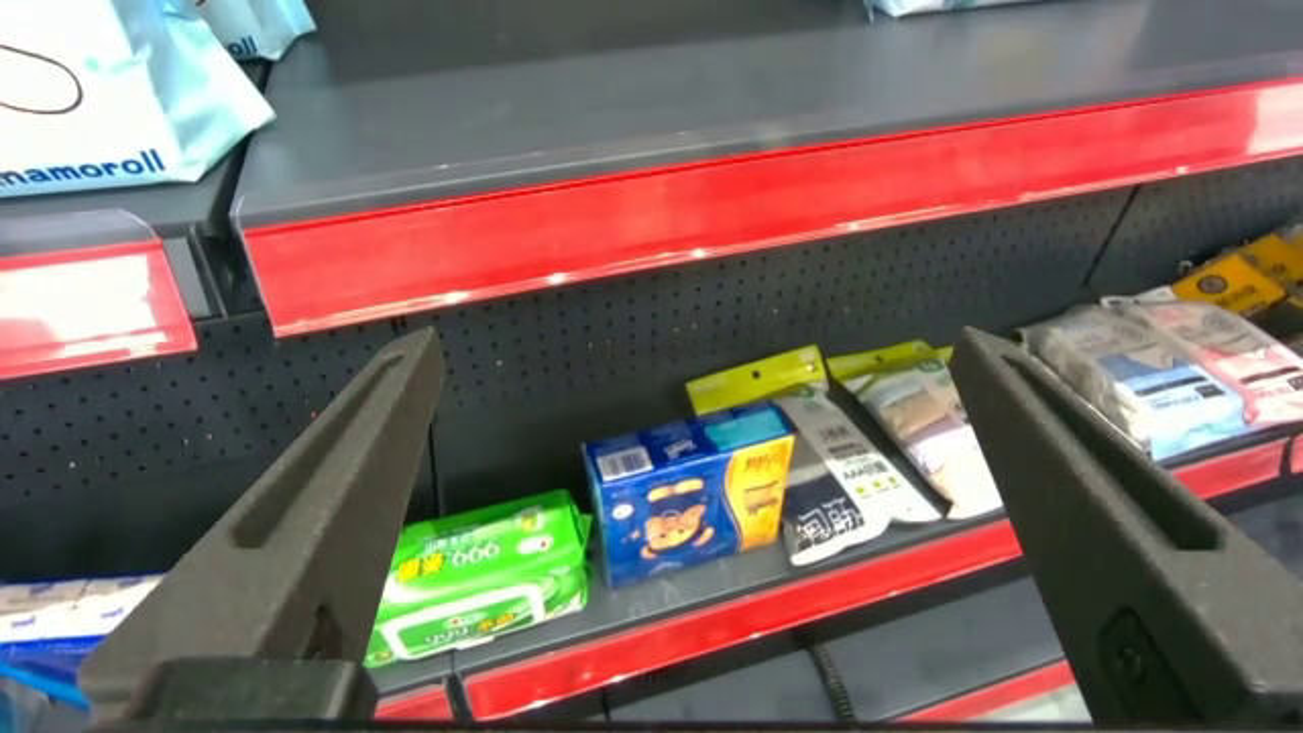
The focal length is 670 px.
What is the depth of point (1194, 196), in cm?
82.2
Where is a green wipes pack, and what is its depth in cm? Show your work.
Pixel: (485, 579)
Edges: (459, 515), (489, 640)
Size in the image = √((489 − 459)² + (640 − 515)²) = 129 px
Real size ≈ 10.1 cm
Depth = focal length × real size ÷ size in the image = 670 × 10.1 ÷ 129 = 52.5 cm
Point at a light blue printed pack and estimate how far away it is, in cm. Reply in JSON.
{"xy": [133, 102], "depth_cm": 23.7}
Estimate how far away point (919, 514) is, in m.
0.61
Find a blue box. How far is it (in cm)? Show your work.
Pixel: (685, 477)
Edges: (598, 515), (786, 470)
Size in the image = √((786 − 598)² + (515 − 470)²) = 193 px
Real size ≈ 15.5 cm
Depth = focal length × real size ÷ size in the image = 670 × 15.5 ÷ 193 = 53.8 cm
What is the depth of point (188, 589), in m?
0.07
